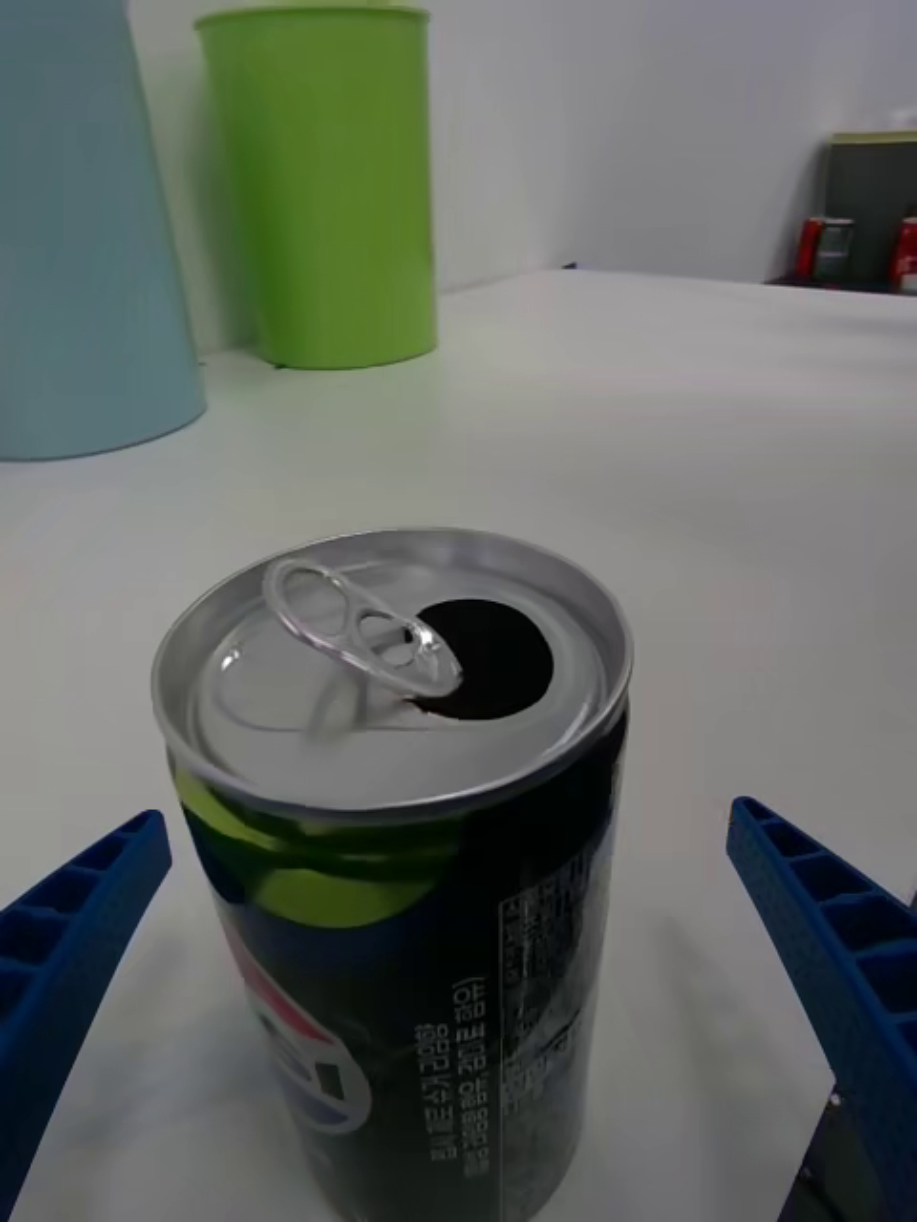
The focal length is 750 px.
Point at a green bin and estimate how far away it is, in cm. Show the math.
Location: (329, 138)
Edges: (236, 189), (429, 183)
Size in the image = sqrt((429 - 236)^2 + (189 - 183)^2) = 193 px
Actual size: about 13.9 cm
Depth = focal length * actual size / size in the image = 750 * 13.9 / 193 = 54.0 cm
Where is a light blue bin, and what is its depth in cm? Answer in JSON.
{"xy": [94, 325], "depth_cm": 41.6}
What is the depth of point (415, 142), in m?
0.528
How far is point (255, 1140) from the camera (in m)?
0.133
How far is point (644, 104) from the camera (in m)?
0.950
